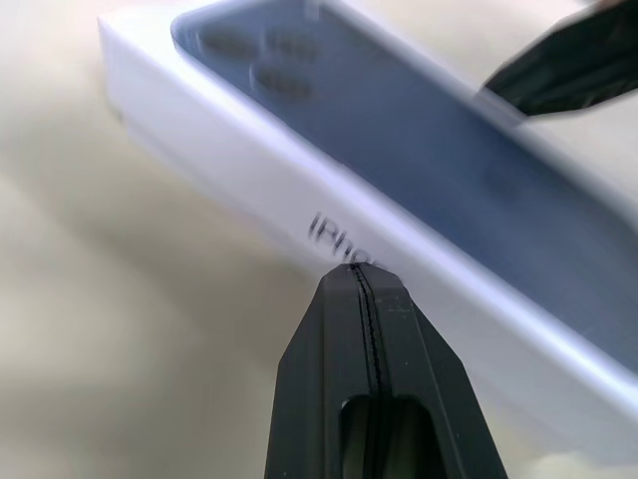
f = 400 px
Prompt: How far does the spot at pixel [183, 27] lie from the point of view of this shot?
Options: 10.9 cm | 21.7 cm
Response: 10.9 cm

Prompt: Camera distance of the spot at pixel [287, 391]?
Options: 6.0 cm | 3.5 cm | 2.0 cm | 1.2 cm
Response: 6.0 cm

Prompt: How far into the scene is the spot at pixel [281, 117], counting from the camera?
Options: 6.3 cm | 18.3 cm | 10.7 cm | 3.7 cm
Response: 10.7 cm

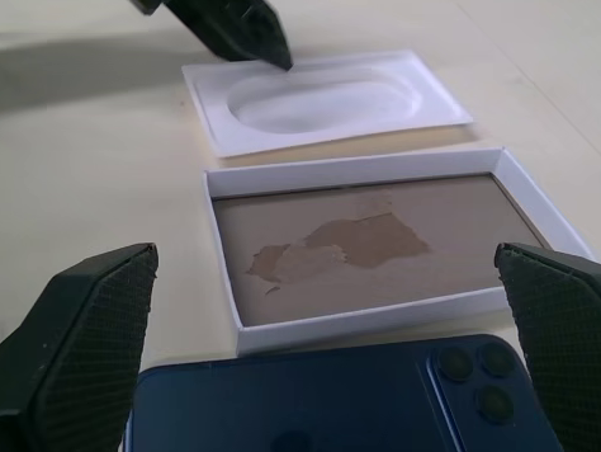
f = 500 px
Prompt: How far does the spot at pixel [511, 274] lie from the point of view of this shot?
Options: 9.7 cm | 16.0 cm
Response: 9.7 cm

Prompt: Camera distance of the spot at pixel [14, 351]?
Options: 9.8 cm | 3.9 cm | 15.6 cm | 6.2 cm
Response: 6.2 cm

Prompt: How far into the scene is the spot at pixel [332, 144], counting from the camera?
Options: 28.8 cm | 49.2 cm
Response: 28.8 cm

